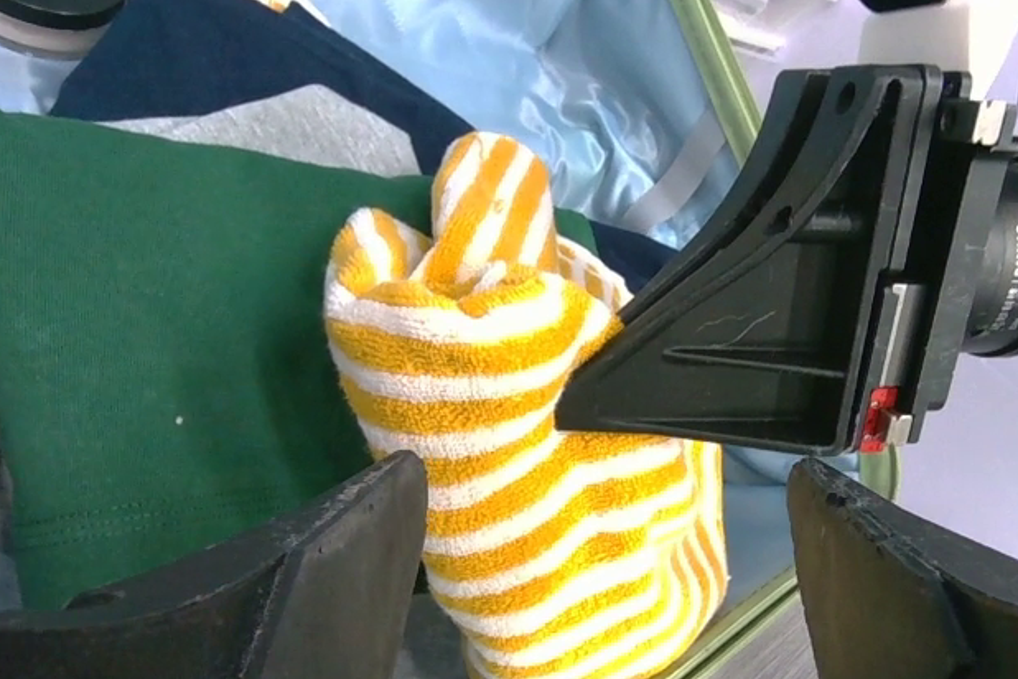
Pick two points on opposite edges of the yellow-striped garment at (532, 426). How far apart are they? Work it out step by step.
Physical size ≈ 17.0 cm
Opposite edges: (431, 199), (645, 677)
Size in the image = √((645 - 431)² + (677 - 199)²) = 524 px
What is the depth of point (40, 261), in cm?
17.8
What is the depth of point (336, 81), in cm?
31.8
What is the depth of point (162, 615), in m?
0.066
